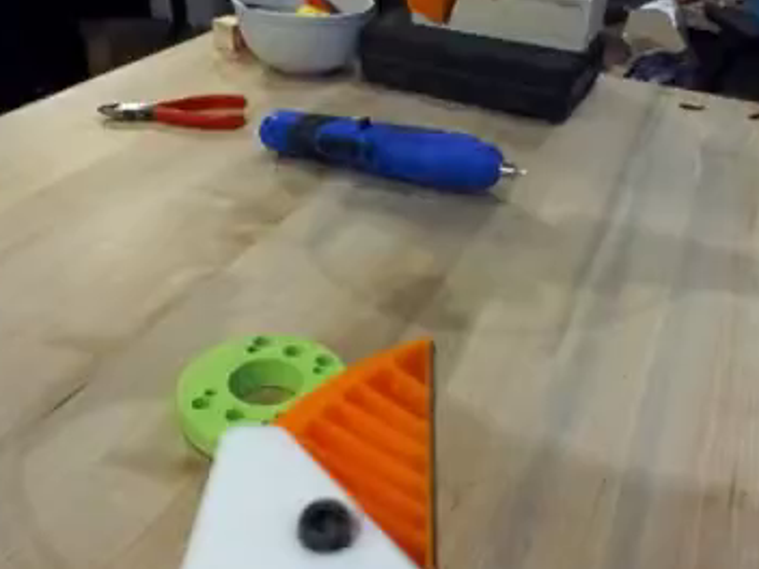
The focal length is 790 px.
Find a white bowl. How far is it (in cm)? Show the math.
Position in the image: (300, 24)
Edge pixels: (238, 28), (363, 28)
Apparent size = 363 - 238 = 125 px
Real size ≈ 12.9 cm
Distance from the camera = focal length * real size / apparent size = 790 * 12.9 / 125 = 81.5 cm
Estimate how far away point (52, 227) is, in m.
0.555
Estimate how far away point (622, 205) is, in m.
0.645
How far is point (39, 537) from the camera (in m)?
0.341
